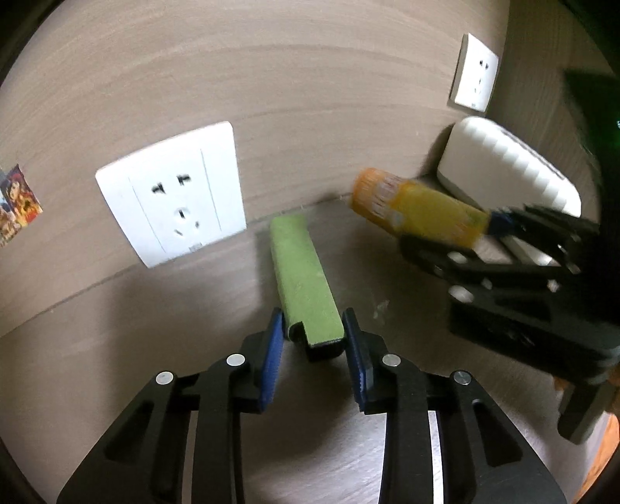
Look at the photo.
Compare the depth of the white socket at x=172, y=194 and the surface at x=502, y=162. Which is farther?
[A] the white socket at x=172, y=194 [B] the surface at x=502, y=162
B
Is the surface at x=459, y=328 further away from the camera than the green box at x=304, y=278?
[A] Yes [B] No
B
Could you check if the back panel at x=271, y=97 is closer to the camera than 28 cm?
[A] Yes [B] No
A
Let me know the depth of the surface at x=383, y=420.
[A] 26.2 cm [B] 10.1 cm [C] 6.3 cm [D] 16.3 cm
B
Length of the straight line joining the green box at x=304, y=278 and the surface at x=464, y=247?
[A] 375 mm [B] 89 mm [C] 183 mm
B
